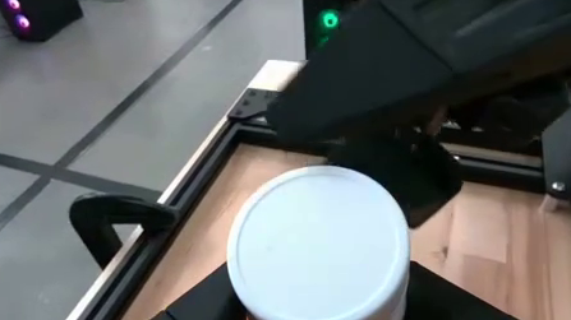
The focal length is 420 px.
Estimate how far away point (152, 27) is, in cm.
286.9
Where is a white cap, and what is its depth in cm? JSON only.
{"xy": [319, 233], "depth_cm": 7.9}
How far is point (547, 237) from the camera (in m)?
0.345
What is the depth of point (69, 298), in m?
1.350
